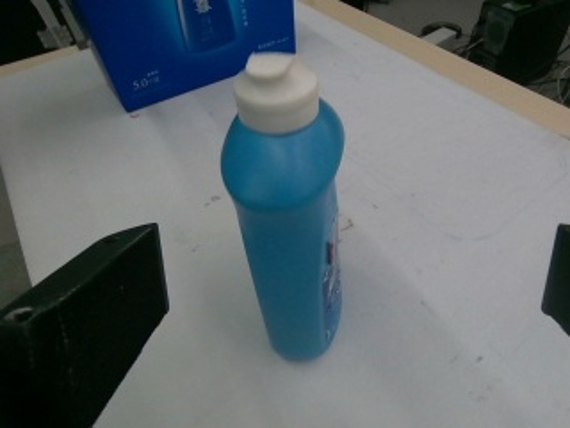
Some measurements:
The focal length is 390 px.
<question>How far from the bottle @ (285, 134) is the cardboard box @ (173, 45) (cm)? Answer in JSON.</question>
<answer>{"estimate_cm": 38.2}</answer>
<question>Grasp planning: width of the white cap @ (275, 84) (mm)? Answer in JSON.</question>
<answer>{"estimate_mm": 30}</answer>
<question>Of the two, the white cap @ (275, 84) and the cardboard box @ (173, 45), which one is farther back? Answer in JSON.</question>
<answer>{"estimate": "cardboard box"}</answer>
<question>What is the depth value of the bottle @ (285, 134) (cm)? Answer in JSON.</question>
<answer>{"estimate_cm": 14.5}</answer>
